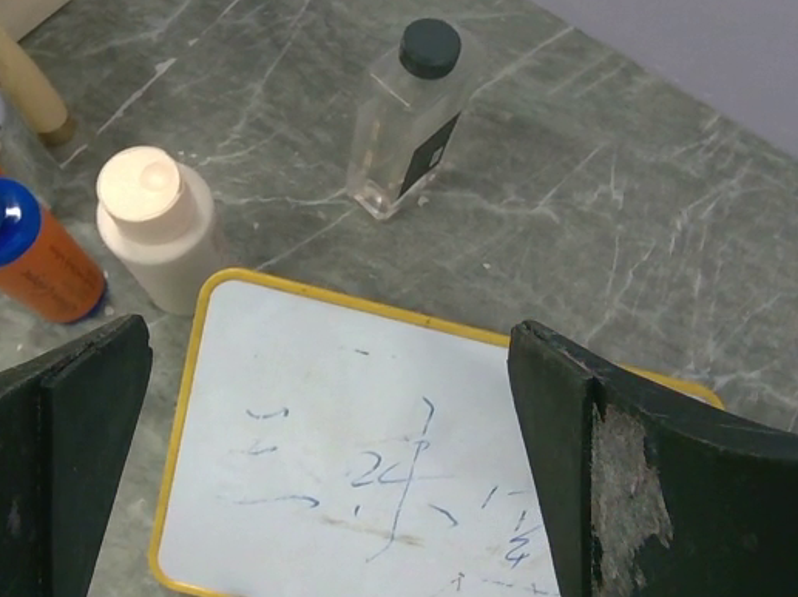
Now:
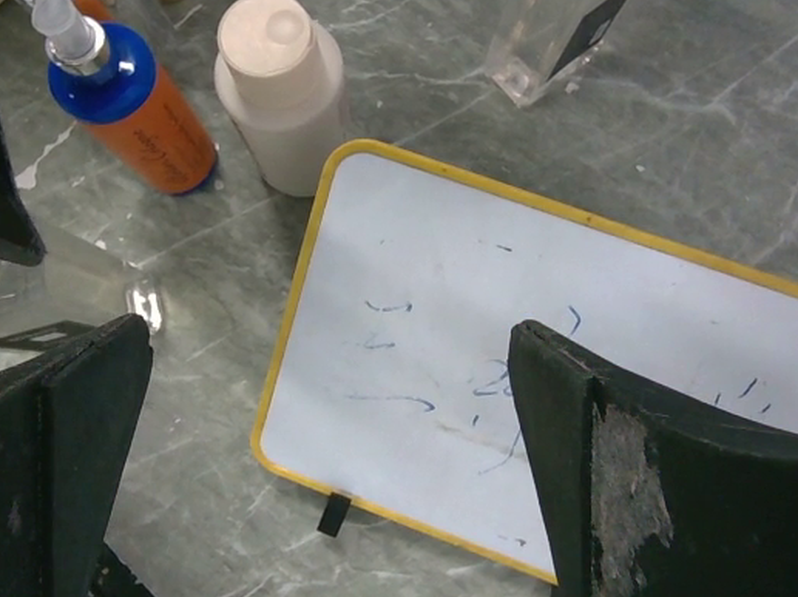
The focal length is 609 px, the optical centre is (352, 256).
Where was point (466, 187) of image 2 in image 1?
[324, 302]
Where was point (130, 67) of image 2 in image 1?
[16, 213]
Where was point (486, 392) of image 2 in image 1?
[363, 482]
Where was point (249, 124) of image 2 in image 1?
[130, 259]
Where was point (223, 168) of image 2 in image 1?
[112, 294]
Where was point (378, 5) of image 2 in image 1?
[250, 139]
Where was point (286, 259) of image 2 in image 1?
[176, 376]
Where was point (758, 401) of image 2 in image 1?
hidden
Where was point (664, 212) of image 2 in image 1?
[510, 301]
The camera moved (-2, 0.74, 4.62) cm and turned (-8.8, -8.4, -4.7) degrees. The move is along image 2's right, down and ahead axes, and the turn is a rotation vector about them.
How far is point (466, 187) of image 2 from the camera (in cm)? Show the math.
In image 1: (324, 302)
Lens distortion: small
With the camera's turn undone = (324, 302) rotated by (8.8, 8.4, 4.7) degrees = (414, 209)
Shift in x = 414 - 466 = -52 px
Pixels from centre = 414 - 352 = 62 px
Depth = (focal length * move right - pixels from centre * move ahead) / shift = (609 * (-2) - 62 * 4.62) / (-52) = (-1218 - 286.44) / (-52) = -1504.44 / (-52) = 28.9 cm
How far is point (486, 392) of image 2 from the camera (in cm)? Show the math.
In image 1: (363, 482)
Lens distortion: small
With the camera's turn undone = (363, 482) rotated by (8.8, 8.4, 4.7) degrees = (436, 386)
Shift in x = 436 - 486 = -50 px
Pixels from centre = 436 - 352 = 84 px
Depth = (focal length * move right - pixels from centre * move ahead) / shift = (609 * (-2) - 84 * 4.62) / (-50) = (-1218 - 388.08) / (-50) = -1606.08 / (-50) = 32.1 cm
